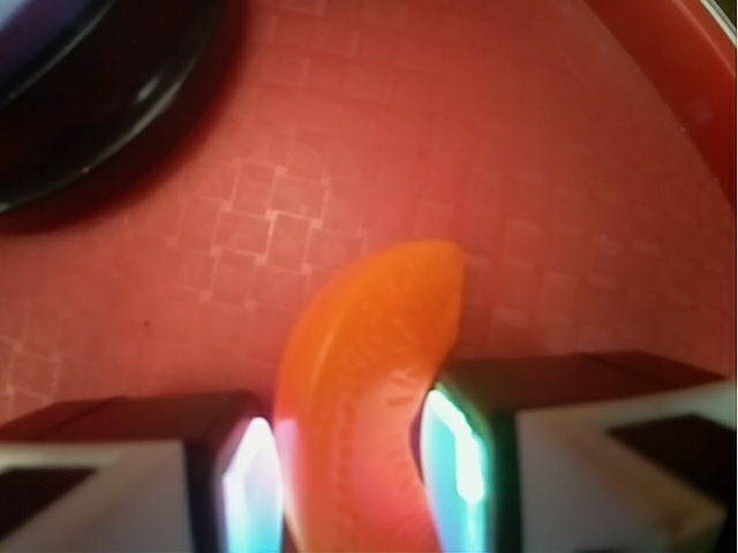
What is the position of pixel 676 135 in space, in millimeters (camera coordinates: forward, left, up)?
(74, -70, 31)

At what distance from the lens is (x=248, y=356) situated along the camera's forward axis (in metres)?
0.067

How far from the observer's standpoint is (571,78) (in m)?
0.076

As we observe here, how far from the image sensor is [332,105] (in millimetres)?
73

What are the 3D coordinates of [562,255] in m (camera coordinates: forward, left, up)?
(0.071, -0.040, 0.005)

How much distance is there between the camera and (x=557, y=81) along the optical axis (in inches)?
2.97

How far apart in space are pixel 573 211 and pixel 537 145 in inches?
0.58

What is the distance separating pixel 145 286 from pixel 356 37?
0.064m

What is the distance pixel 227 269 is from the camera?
6.9cm

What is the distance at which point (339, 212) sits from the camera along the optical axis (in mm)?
71

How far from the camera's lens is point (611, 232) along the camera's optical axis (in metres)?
0.072

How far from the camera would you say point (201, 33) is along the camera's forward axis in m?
0.066

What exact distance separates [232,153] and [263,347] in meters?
0.037

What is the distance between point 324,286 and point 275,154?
27 millimetres

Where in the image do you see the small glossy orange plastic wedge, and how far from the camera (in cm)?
[359,404], 5.9 cm
